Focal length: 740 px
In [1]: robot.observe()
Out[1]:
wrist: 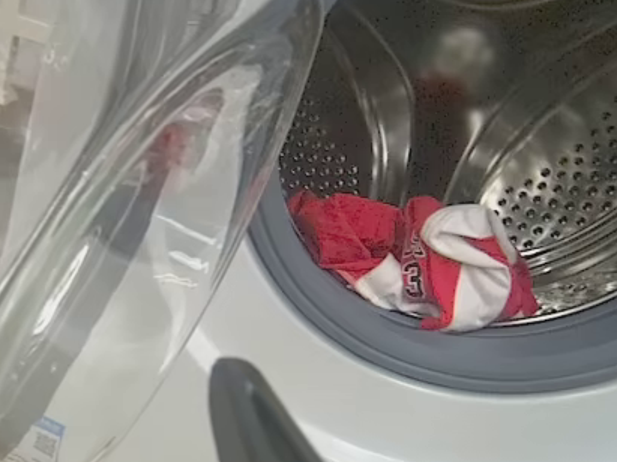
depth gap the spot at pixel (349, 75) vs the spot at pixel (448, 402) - 282 mm.
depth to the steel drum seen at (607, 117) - 826 mm.
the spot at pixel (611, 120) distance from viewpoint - 827 mm.
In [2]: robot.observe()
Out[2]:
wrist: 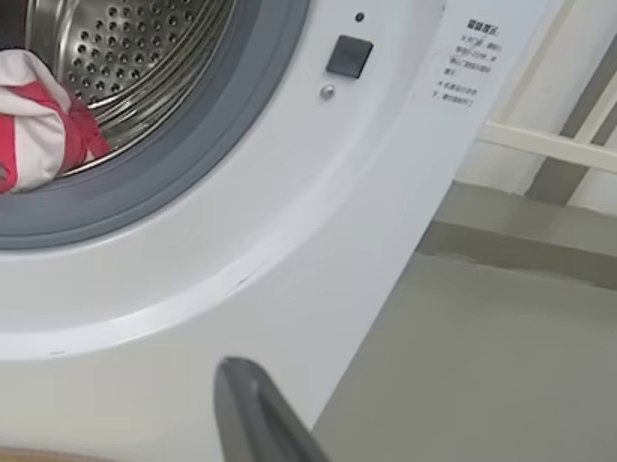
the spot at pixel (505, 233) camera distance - 1667 mm.
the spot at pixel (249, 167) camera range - 480 mm.
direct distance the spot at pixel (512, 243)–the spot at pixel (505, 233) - 26 mm.
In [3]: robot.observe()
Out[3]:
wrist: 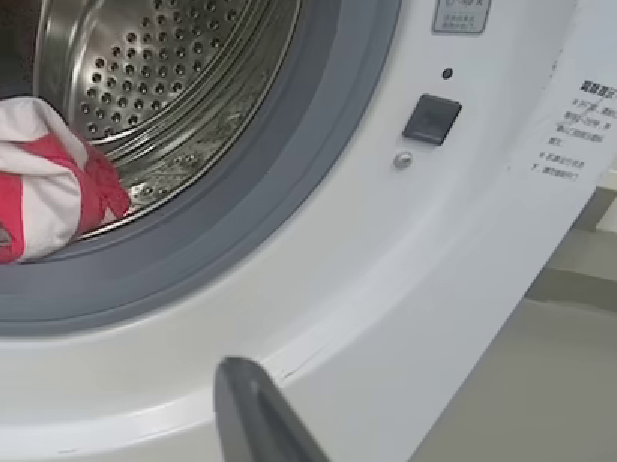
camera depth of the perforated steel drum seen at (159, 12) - 657 mm.
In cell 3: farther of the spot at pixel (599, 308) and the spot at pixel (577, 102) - The spot at pixel (599, 308).
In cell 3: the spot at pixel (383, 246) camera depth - 417 mm.
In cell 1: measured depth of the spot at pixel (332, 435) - 563 mm.
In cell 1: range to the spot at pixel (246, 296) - 535 mm.
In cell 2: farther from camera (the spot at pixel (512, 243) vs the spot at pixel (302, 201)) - The spot at pixel (512, 243).
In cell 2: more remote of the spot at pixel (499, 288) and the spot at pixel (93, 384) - The spot at pixel (499, 288).
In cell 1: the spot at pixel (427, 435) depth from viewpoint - 561 mm.
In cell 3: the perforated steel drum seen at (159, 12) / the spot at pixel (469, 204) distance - 369 mm.
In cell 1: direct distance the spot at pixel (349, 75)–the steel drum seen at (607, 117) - 241 mm.
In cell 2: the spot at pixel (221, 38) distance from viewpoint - 460 mm.
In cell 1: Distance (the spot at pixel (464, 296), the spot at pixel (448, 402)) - 81 mm.
